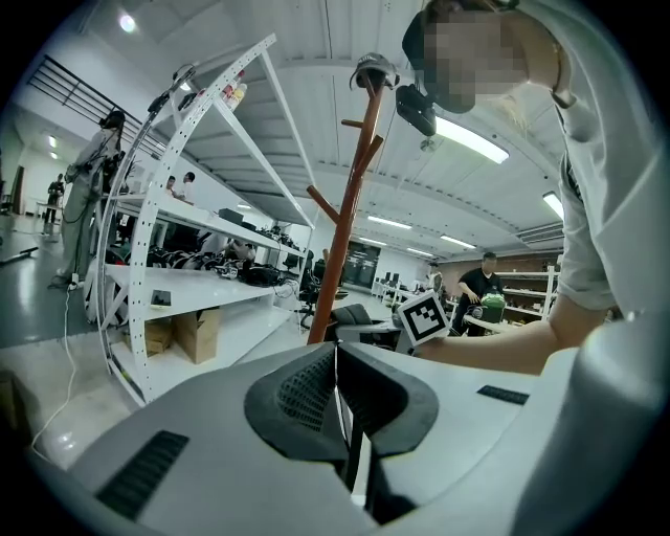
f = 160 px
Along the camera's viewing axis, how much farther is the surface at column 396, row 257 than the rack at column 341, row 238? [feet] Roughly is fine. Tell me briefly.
The surface at column 396, row 257 is 15 ft farther back.

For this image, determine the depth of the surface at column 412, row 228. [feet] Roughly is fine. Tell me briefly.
It's about 14 ft away.

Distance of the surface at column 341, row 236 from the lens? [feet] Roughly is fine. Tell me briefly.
About 1 ft.

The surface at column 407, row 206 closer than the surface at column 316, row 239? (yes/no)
Yes.

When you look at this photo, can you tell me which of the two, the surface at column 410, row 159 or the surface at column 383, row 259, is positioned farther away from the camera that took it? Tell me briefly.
The surface at column 383, row 259 is deeper.

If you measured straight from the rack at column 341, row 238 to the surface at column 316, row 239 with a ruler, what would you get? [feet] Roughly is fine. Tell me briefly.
Best guess: 17 ft.

